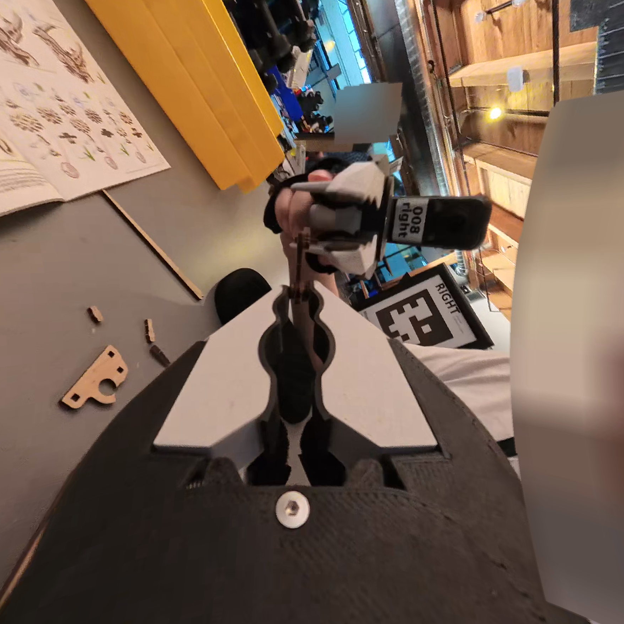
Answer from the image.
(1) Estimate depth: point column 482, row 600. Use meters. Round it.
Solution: 0.04 m
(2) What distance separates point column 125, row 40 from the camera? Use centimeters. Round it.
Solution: 29 cm
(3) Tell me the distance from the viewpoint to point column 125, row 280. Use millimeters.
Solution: 184 mm
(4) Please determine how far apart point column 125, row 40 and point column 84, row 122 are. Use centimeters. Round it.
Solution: 16 cm
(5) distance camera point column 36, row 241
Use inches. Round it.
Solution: 6 in
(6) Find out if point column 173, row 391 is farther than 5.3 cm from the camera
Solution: yes
